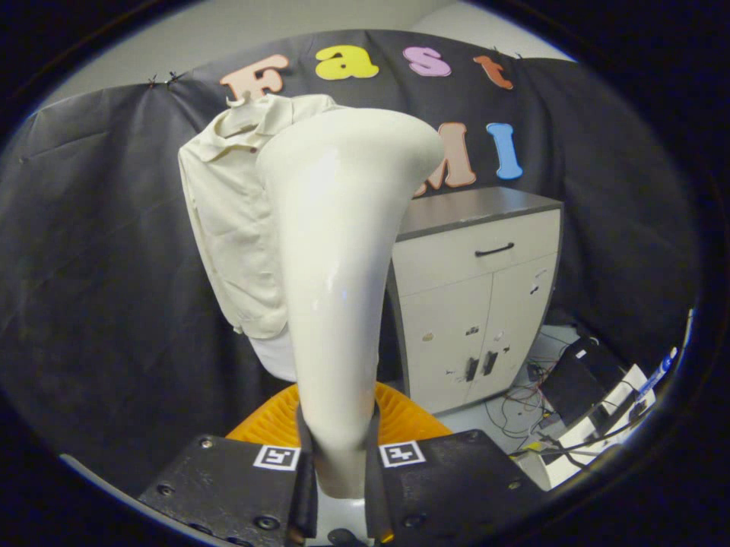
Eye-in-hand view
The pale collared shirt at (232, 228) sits 0.455 m from the camera.
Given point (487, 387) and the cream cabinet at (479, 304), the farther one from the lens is point (487, 387).
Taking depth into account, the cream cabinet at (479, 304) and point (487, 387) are 0.480 m apart.
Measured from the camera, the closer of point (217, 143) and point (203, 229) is point (217, 143).
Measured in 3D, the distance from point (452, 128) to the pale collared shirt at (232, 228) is 0.758 m.
